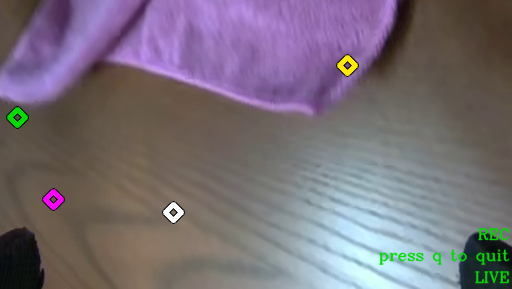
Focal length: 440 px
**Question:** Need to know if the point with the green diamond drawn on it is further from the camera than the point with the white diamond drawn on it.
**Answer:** yes

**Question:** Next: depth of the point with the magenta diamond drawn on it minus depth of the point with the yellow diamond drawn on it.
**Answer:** The point with the magenta diamond drawn on it is 17.6 centimetres farther back.

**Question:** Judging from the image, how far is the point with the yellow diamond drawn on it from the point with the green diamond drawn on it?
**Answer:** Somewhere around 31.3 centimetres.

